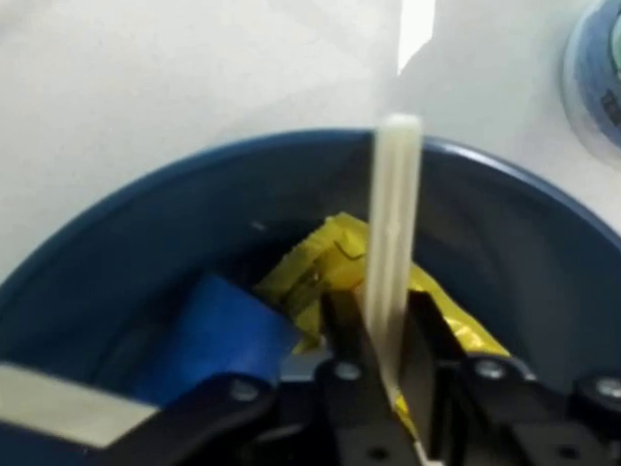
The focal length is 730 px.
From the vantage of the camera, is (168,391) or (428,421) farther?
(168,391)

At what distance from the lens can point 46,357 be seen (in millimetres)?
158

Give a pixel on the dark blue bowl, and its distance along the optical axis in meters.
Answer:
[74, 283], 0.146 meters

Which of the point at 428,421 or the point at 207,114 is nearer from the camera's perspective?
the point at 428,421

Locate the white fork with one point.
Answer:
(394, 223)

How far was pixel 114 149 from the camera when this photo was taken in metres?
0.200

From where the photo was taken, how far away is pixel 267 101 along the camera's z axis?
20.9cm

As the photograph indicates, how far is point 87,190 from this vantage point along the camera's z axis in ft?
0.651

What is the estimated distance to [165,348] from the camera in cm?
18.1

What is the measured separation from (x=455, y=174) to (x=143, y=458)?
92mm

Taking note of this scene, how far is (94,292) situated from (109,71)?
7.2cm

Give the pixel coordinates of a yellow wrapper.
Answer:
(334, 260)

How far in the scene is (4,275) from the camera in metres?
0.194

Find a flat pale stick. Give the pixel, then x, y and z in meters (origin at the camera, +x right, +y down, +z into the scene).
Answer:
[59,407], at (-0.051, 0.035, 0.144)

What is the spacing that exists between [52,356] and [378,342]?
7.3 cm

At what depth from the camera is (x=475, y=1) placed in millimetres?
223

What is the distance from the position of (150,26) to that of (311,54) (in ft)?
0.150

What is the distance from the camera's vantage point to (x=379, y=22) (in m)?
0.216

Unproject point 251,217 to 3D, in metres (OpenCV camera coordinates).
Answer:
(-0.014, -0.003, 0.167)

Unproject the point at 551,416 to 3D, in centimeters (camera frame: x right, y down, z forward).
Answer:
(3.6, 2.7, 11.3)

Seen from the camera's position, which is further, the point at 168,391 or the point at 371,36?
the point at 371,36
